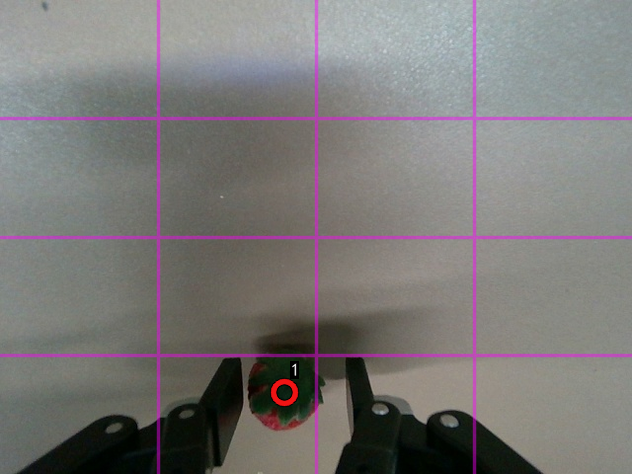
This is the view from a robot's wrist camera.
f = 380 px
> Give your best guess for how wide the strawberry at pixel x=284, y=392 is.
about 1.1 inches
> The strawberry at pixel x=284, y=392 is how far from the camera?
about 5.6 inches
